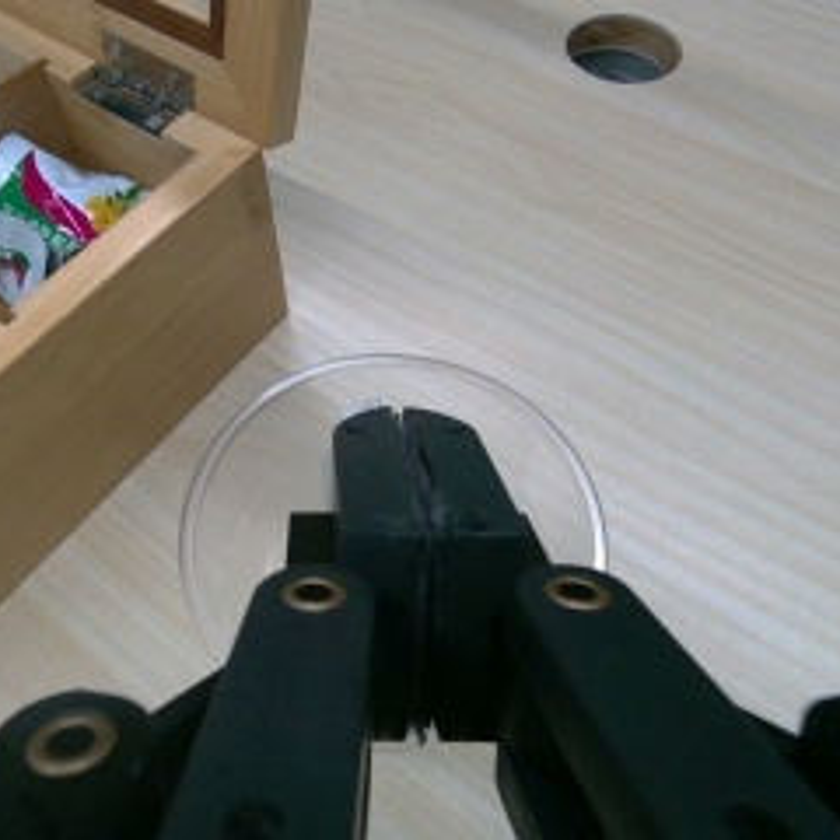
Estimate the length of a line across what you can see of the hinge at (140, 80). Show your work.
Actual span ≈ 1.9 cm
Edges: (122, 118), (152, 58)
Apparent span = √((152 − 122)² + (118 − 58)²) = 67 px
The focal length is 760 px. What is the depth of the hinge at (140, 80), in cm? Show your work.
Distance = focal length × actual span ÷ apparent span = 760 × 1.9 ÷ 67 = 21.6 cm
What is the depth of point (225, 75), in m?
0.203
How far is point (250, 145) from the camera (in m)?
0.205
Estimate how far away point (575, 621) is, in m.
0.067
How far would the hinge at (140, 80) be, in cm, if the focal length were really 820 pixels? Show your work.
Distance = focal length × actual span ÷ apparent span = 820 × 1.9 ÷ 67 = 23.3 cm
